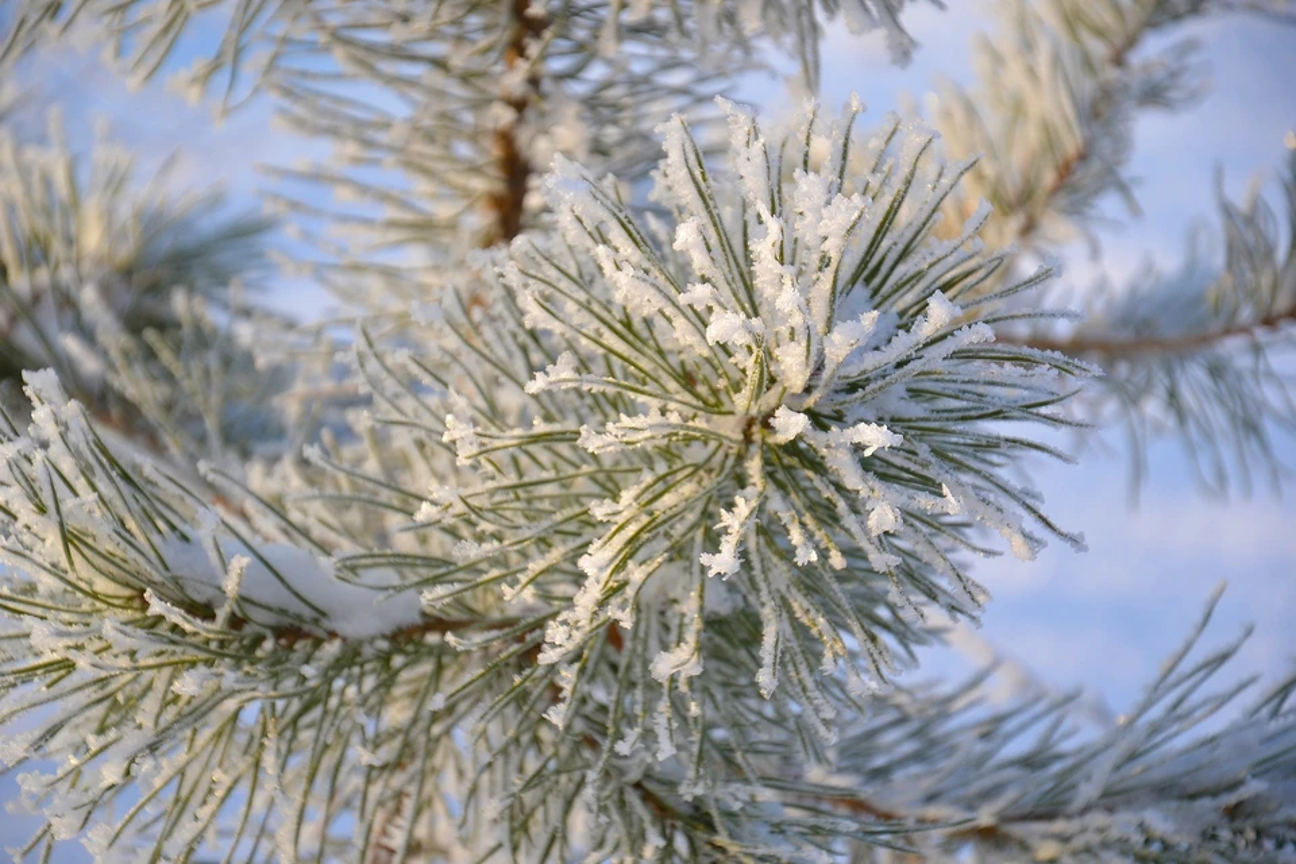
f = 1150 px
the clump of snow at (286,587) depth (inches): 7.0
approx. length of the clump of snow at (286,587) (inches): 1.7
